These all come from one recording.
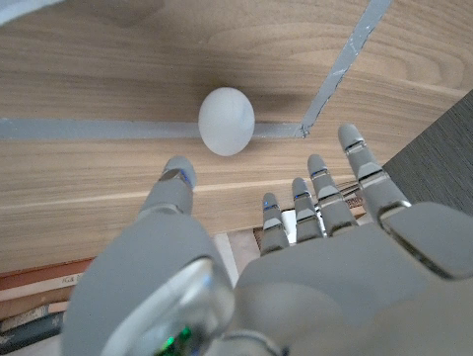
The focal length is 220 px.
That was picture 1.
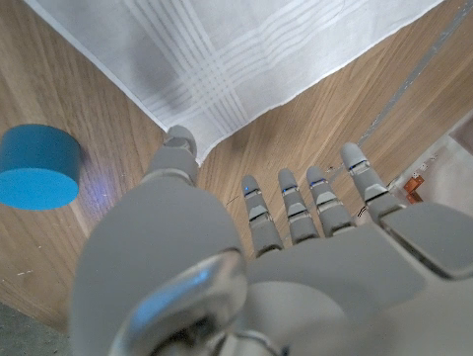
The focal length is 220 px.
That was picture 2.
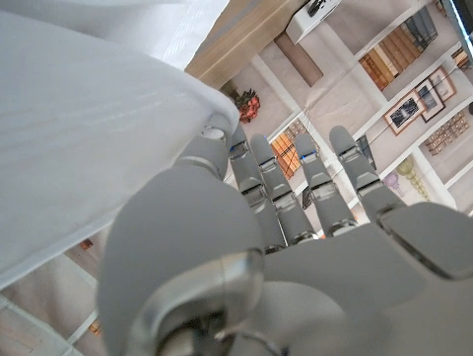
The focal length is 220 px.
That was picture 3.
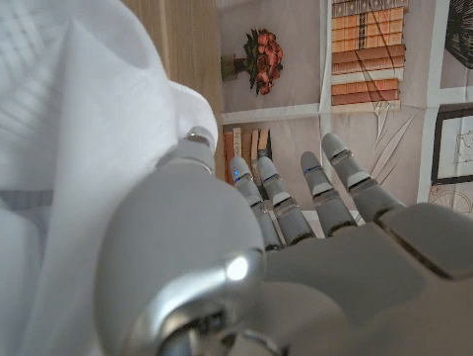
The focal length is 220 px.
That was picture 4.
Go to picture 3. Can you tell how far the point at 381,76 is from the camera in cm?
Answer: Approx. 61.6 cm.
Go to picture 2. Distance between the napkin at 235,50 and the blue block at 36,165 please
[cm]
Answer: Approx. 14.6 cm.
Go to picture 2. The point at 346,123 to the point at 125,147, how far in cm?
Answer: Approx. 25.6 cm.
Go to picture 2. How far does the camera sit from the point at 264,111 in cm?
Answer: Approx. 22.0 cm.
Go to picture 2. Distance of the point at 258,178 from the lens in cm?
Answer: Approx. 30.9 cm.
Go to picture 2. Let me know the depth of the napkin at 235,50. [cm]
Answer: Approx. 17.0 cm.
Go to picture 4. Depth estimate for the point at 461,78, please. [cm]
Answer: Approx. 28.5 cm.
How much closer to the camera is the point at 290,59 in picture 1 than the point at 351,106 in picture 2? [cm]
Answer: 7.9 cm.
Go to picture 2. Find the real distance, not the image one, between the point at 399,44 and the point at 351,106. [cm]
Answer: Approx. 7.0 cm.
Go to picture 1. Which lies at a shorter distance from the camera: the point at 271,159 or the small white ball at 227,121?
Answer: The small white ball at 227,121.
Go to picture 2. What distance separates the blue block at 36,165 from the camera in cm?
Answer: Approx. 14.9 cm.
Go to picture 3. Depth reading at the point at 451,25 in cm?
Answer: Approx. 60.1 cm.
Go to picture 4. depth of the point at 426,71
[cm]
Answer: Approx. 29.8 cm.
